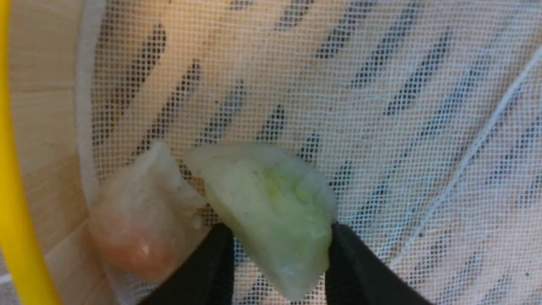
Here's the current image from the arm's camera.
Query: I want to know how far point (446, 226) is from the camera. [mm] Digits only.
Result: 129
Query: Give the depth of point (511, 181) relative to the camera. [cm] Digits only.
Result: 12.7
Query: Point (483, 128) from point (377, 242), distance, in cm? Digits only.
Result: 5.0
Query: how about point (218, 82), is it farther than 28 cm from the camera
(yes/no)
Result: no
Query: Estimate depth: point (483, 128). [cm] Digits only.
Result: 12.3
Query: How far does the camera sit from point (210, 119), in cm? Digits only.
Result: 11.5
